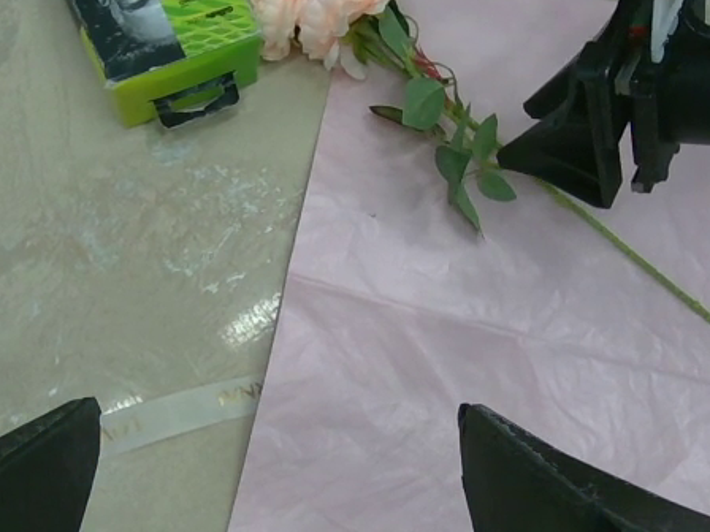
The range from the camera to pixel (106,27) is 14.1 in.
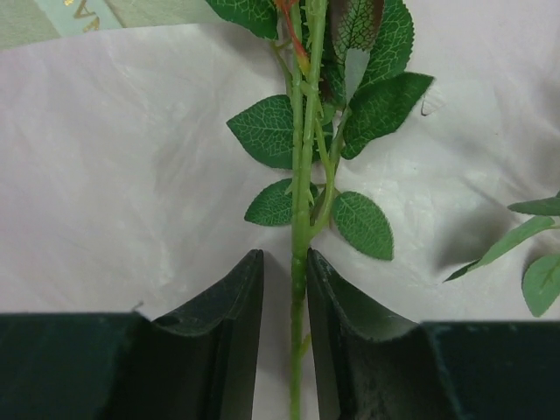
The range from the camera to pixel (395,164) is 5.7 in.
